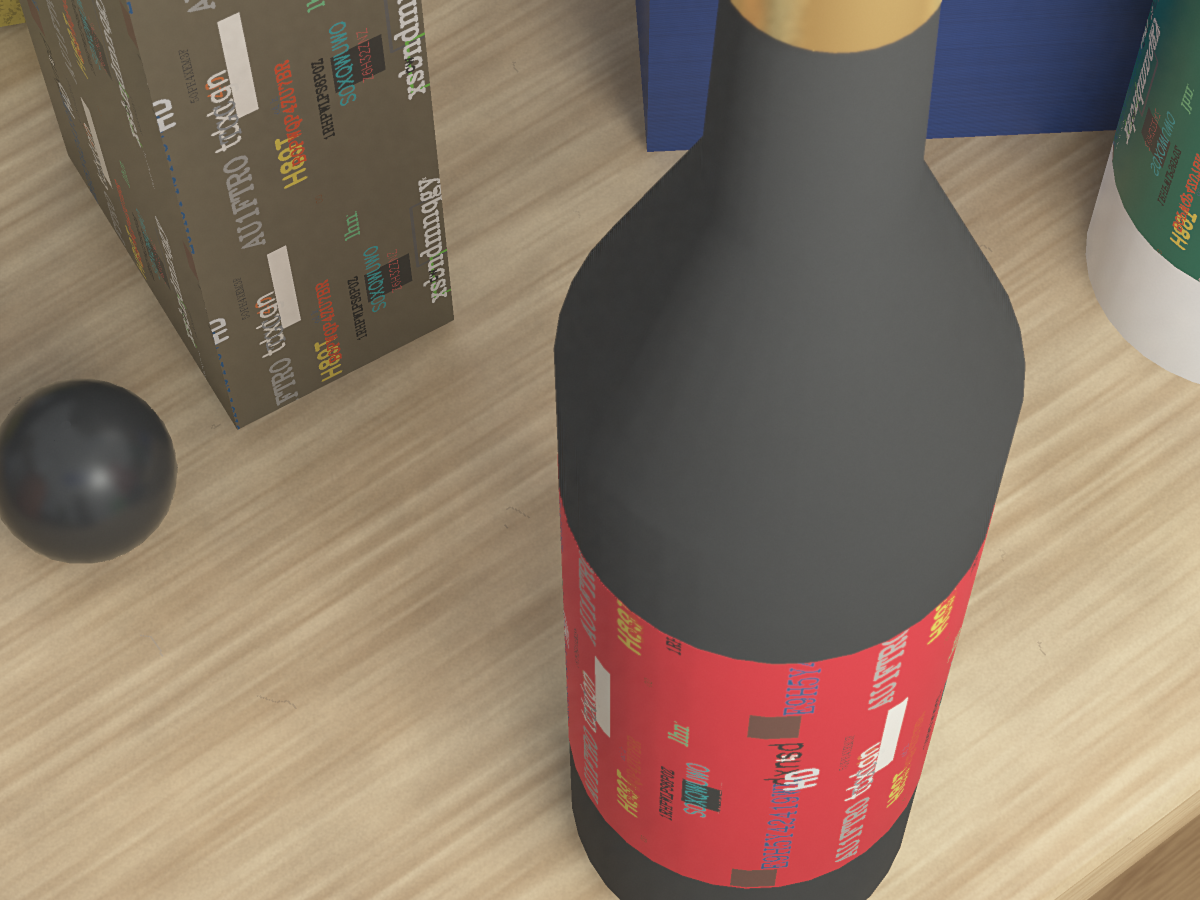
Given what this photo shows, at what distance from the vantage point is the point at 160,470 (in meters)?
0.58

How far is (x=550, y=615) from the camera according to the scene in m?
0.60

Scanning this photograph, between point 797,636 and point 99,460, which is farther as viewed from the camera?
point 99,460

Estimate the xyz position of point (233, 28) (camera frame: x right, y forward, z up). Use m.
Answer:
(-0.072, 0.504, 0.082)

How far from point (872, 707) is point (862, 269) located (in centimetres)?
11.4

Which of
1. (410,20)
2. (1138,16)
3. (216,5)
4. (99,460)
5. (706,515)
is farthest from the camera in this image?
(1138,16)

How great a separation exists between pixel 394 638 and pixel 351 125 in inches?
4.80

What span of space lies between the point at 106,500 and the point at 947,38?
0.757ft

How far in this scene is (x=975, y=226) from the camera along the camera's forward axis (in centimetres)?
65.1

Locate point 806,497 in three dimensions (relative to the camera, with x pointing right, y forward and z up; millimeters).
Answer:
(31, 388, -7)

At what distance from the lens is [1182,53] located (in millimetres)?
549

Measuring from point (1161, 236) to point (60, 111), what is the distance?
268mm

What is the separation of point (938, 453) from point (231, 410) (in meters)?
0.26

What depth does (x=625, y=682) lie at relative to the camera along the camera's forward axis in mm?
460

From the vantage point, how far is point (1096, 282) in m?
0.64

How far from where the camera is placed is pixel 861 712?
17.87 inches

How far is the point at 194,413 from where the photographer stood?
625 millimetres

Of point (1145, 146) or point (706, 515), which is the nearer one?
point (706, 515)

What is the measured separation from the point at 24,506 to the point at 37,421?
19 millimetres

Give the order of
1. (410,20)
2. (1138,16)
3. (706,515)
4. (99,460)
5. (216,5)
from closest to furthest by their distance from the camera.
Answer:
(706,515)
(216,5)
(410,20)
(99,460)
(1138,16)

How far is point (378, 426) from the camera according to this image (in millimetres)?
623

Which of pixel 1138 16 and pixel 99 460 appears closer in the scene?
pixel 99 460

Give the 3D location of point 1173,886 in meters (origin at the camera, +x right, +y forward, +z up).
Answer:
(0.325, 1.459, -0.247)
